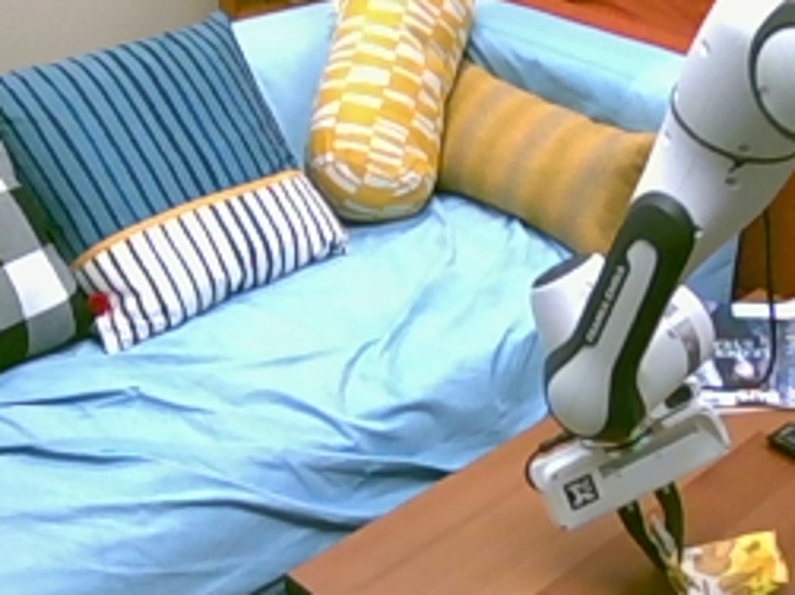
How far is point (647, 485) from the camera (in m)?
1.28
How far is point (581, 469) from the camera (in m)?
1.25
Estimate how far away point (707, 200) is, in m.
0.96
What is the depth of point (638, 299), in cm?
100.5
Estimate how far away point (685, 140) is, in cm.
95.0
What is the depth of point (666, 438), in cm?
126.8
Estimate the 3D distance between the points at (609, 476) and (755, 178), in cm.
40.2
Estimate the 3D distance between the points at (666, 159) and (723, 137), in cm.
5.6
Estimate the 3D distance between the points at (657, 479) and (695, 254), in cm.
35.4
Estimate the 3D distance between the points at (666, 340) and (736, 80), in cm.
27.2
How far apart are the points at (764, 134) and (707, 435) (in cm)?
42.2
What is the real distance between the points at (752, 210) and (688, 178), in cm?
5.8
